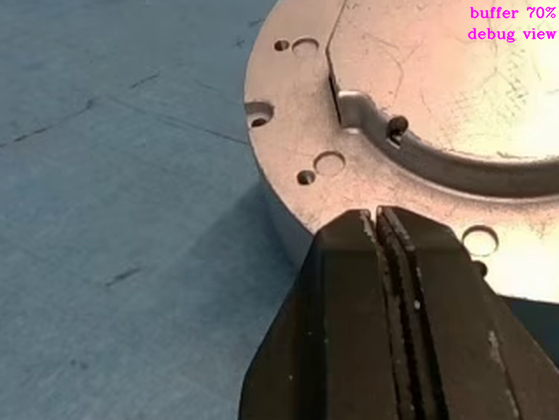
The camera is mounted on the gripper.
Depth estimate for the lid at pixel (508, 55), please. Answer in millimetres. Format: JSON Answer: {"result_mm": 119}
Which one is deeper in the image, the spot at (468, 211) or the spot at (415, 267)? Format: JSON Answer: {"result": "spot at (468, 211)"}
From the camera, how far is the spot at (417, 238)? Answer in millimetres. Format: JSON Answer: {"result_mm": 91}
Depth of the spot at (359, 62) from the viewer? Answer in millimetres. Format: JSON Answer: {"result_mm": 125}
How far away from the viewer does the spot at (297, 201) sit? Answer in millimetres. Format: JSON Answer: {"result_mm": 116}
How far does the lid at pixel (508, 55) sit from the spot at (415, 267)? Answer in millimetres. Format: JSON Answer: {"result_mm": 58}
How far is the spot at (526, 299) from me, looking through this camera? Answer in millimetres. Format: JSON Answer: {"result_mm": 100}
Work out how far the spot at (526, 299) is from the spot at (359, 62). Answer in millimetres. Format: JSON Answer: {"result_mm": 52}
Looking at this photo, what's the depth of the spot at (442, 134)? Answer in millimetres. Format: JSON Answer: {"result_mm": 112}
